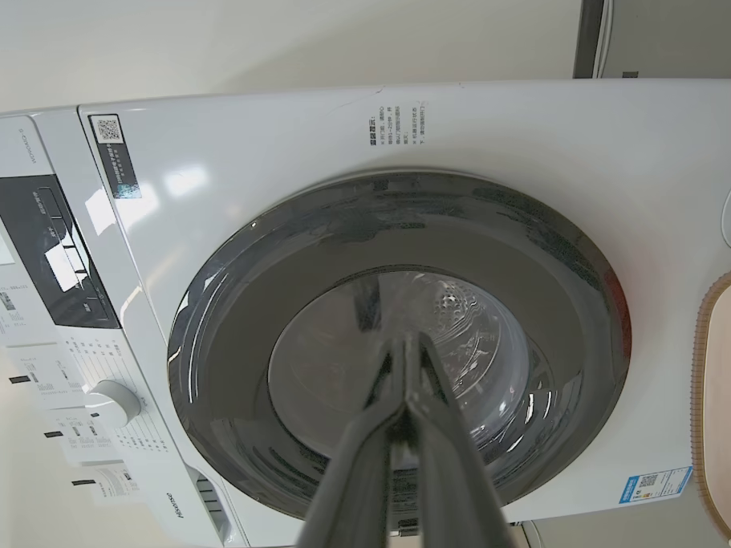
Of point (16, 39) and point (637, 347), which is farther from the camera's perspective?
point (16, 39)

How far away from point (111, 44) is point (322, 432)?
841 millimetres

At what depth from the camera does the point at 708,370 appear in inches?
14.97

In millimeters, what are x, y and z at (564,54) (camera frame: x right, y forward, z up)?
(415, 817, 458)

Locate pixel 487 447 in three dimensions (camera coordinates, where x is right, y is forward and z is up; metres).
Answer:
(0.154, 0.467, -0.219)

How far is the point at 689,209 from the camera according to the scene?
1.184ft

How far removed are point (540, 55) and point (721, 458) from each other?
79.4 centimetres

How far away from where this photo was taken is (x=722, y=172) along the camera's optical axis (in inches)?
13.67

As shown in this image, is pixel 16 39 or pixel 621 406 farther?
pixel 16 39

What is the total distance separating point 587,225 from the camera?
0.369m

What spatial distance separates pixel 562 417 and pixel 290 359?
319 millimetres

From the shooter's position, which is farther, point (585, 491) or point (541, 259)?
point (585, 491)

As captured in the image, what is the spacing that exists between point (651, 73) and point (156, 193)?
0.795 meters

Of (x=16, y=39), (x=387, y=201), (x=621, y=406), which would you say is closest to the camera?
(x=387, y=201)

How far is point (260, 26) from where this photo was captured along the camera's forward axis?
813 mm

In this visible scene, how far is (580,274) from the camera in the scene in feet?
1.163

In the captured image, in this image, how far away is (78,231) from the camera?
14.98 inches

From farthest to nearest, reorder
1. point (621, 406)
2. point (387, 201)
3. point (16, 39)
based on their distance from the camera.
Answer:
1. point (16, 39)
2. point (621, 406)
3. point (387, 201)

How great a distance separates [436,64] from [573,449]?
2.497 feet

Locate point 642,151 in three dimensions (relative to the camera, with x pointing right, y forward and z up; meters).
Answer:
(0.251, 0.342, 0.112)

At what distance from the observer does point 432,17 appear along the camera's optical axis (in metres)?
0.805

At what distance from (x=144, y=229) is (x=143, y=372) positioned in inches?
6.72

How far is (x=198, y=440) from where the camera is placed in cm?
43.3
